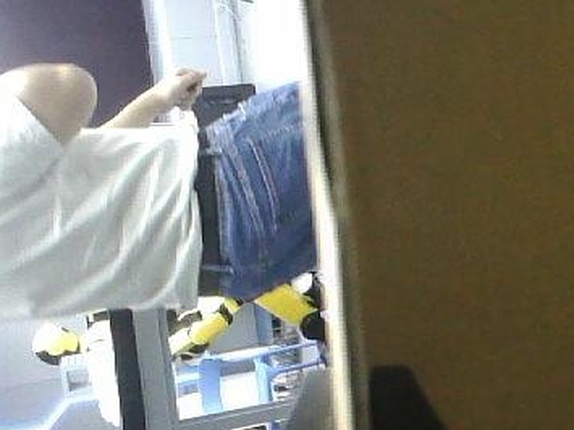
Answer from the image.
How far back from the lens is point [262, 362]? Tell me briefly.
That's 4.00 m.

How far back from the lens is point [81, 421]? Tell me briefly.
That's 4.91 m.

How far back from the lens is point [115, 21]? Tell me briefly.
That's 4.65 m.

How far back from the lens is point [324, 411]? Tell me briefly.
That's 0.10 m.

